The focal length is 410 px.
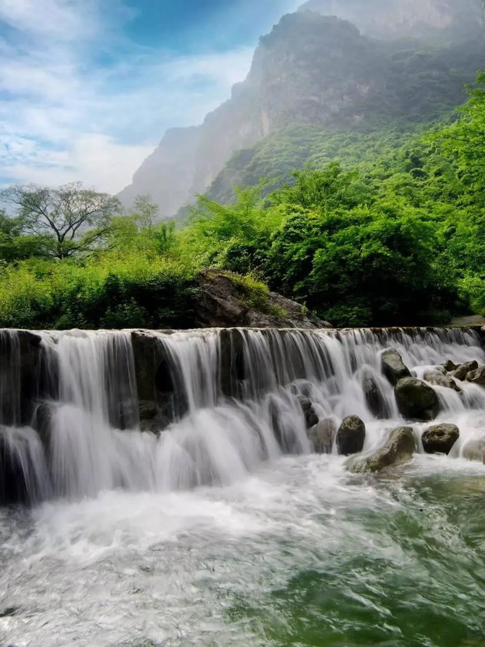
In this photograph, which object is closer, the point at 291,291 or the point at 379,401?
the point at 379,401

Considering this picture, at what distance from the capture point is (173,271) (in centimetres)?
1244

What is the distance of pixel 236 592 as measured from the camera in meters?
3.44

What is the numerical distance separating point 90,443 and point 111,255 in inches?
487

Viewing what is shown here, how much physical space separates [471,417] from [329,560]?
6.05 meters

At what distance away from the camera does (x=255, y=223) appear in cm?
1816

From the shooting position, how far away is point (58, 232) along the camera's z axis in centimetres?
3162

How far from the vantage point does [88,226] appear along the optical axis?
34031 millimetres

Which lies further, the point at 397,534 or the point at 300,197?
the point at 300,197

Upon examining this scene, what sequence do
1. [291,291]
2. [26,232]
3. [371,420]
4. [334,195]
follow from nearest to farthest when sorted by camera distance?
[371,420] → [291,291] → [334,195] → [26,232]

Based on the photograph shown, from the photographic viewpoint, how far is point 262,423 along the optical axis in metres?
7.86

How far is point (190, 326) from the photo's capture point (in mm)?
12492

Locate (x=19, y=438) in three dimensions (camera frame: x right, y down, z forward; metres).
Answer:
(-2.99, 1.55, 5.47)

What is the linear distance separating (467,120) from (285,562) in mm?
22314

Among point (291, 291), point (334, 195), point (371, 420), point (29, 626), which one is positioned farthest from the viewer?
point (334, 195)

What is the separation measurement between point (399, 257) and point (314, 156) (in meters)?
63.5

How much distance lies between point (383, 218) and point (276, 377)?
10.3m

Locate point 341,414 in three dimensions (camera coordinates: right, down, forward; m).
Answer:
(2.15, 1.98, 8.90)

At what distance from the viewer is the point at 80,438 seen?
19.7 ft

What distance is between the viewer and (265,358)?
8.82 metres

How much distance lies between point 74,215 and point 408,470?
107 ft

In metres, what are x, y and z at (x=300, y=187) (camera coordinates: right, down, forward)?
(3.34, -7.86, 23.52)

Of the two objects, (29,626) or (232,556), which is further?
(232,556)
